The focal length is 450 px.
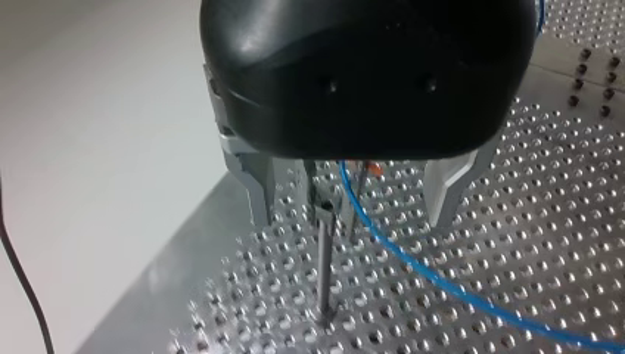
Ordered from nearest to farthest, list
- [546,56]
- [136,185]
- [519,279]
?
[519,279] → [136,185] → [546,56]

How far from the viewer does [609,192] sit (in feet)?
1.274

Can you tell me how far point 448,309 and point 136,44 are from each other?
1.412 ft

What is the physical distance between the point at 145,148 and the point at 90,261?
119 millimetres

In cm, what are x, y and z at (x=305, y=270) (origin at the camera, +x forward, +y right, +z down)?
(33.7, -0.8, 6.3)

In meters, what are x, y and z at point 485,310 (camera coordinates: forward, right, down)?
(0.318, 0.120, 0.087)

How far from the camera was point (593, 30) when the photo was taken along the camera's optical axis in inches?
21.14

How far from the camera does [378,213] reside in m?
0.369

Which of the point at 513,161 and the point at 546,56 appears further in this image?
the point at 546,56

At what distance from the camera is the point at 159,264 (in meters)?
0.337

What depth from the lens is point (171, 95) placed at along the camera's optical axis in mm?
459

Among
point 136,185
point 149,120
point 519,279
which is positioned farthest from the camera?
point 149,120

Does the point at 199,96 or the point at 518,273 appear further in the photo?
the point at 199,96

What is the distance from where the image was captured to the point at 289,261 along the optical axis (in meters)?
0.343

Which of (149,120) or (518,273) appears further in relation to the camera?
(149,120)

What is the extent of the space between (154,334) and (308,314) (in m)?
0.106

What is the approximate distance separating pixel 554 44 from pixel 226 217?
0.423m

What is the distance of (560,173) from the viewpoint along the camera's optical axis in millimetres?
399

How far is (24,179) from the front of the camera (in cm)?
38.8

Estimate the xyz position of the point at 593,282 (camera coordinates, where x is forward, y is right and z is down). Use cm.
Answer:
(33.3, 20.5, 7.1)

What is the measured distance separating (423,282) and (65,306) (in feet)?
0.844

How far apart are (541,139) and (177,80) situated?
36.7 centimetres

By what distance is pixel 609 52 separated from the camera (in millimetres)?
512
